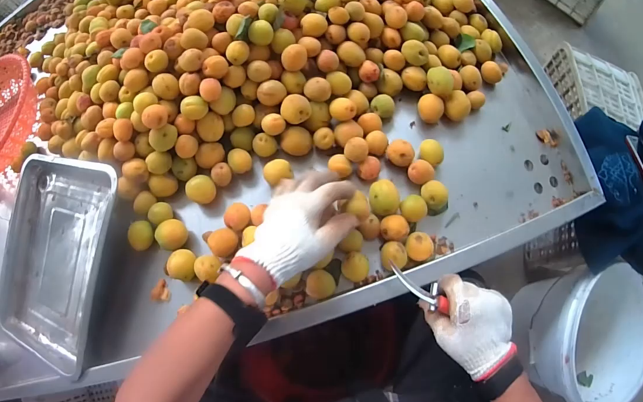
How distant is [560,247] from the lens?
2.279 feet

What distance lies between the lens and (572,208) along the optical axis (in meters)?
0.451

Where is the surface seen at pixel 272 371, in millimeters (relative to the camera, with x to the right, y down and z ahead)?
(-93, 352, 682)

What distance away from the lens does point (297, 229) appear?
39.0cm

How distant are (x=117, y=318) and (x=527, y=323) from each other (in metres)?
0.826

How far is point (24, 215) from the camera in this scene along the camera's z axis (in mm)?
495

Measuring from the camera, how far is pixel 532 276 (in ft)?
2.620

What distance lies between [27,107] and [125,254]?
399mm

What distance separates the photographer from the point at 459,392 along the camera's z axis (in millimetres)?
368

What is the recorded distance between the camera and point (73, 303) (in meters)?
0.473

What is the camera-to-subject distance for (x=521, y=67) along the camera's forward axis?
555 mm

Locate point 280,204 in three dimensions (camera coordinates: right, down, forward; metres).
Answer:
(-0.048, 0.004, 0.414)

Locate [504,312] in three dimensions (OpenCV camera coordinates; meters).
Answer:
(0.221, 0.119, 0.368)

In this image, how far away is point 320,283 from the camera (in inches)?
18.39

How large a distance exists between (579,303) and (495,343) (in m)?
0.325
